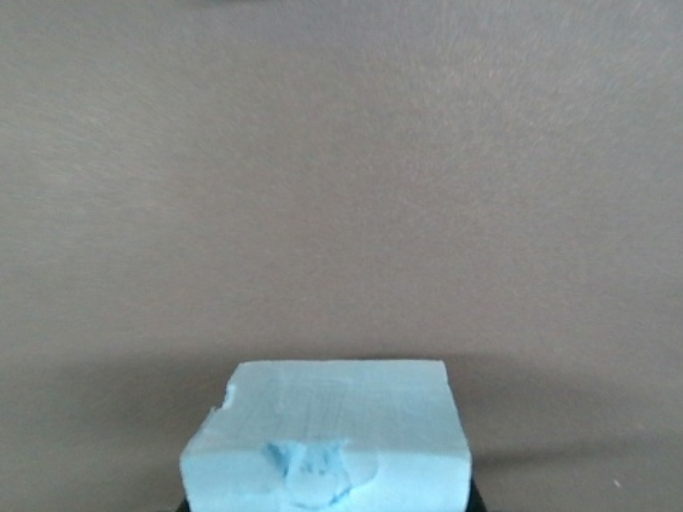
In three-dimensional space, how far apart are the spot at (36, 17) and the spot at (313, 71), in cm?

around 10.7 cm

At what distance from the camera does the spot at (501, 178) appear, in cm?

around 20.0 cm

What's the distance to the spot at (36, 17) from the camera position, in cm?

around 21.4 cm

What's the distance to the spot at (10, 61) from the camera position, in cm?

around 21.6 cm

